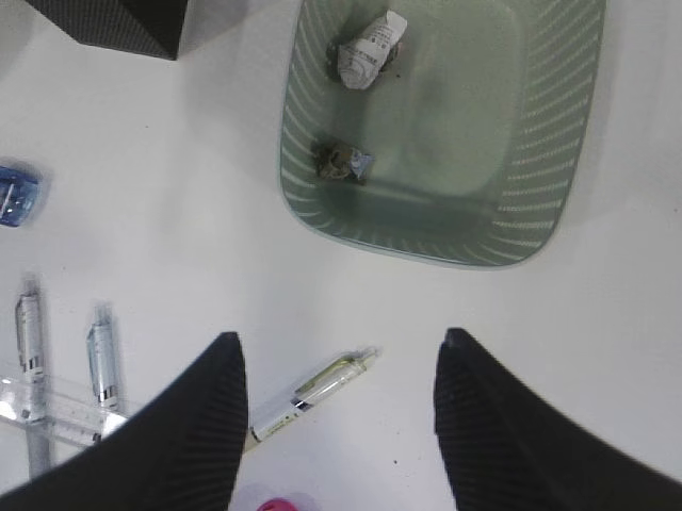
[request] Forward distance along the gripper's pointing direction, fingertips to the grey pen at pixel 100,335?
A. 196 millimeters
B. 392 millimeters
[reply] A.
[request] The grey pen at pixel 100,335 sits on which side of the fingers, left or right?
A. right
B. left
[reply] B.
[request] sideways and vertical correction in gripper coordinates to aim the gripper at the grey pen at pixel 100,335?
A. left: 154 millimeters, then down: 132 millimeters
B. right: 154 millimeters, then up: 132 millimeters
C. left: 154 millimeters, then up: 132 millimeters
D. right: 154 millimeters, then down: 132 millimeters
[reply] A.
